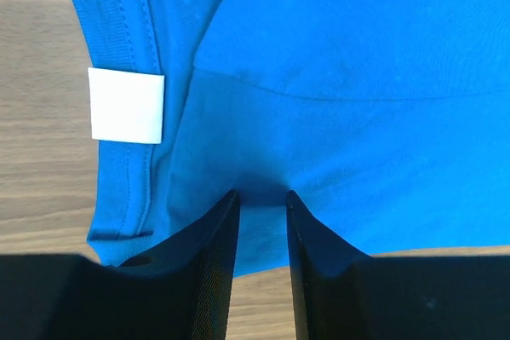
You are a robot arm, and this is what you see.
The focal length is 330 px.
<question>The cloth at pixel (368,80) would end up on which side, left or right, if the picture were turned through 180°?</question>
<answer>left</answer>
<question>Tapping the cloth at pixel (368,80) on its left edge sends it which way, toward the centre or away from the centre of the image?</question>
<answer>away from the centre</answer>
